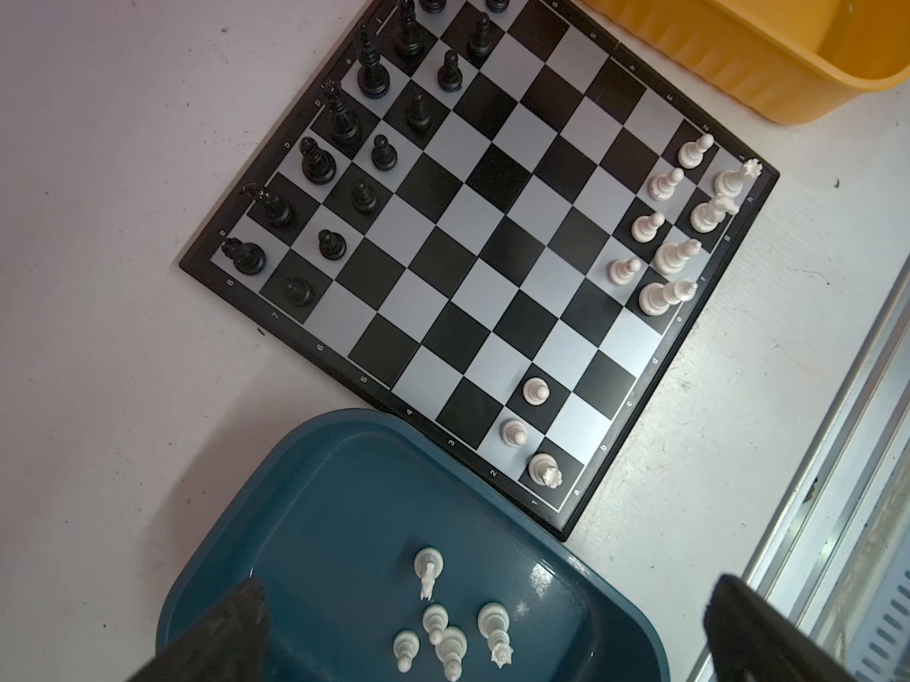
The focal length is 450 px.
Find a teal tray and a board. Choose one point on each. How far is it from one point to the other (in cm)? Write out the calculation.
Teal tray: at (339, 514), depth ≈ 28.0 cm
Board: at (465, 238), depth ≈ 28.5 cm
Difference in the image plane ≈ 18.1 cm
Depth difference = 28.5 - 28.0 = 0.5 cm
Distance = √(difference in the image plane² + depth difference²) = √(18.1² + 0.5²) = 18.1 cm
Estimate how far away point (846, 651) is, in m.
0.316
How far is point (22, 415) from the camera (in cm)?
26.7
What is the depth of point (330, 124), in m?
0.275
